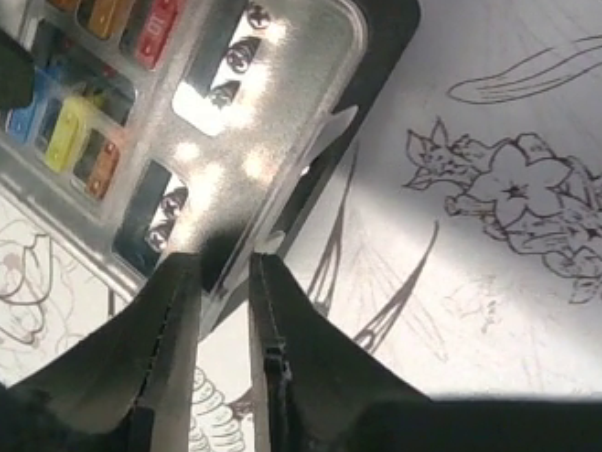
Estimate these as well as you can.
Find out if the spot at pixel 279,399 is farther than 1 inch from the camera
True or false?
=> True.
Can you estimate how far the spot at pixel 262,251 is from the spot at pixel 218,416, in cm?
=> Roughly 8.6 centimeters.
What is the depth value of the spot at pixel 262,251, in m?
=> Roughly 0.151 meters.
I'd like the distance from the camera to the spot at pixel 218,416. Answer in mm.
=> Roughly 218 millimeters.
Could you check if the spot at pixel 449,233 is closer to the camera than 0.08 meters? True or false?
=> False.
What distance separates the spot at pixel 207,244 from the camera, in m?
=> Roughly 0.149 meters.
